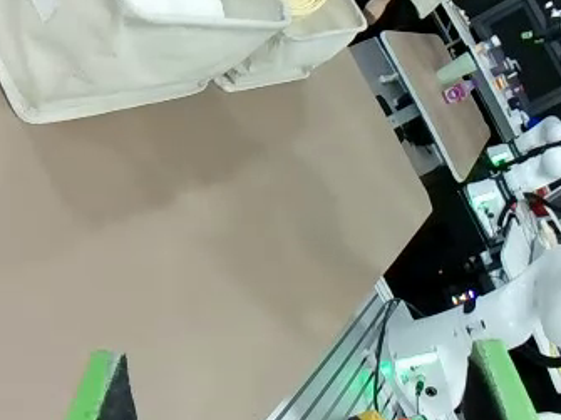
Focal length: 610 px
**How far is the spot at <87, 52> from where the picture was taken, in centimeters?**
Maybe 40.8 cm.

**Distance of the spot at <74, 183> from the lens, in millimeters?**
The camera is 456 mm from the spot at <74, 183>.

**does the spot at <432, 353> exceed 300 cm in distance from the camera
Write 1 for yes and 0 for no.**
0

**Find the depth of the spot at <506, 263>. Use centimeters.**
Estimated at 221.4 cm.

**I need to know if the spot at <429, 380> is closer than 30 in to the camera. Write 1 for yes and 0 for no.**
0

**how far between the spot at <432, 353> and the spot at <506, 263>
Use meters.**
About 1.329 m, straight-line.

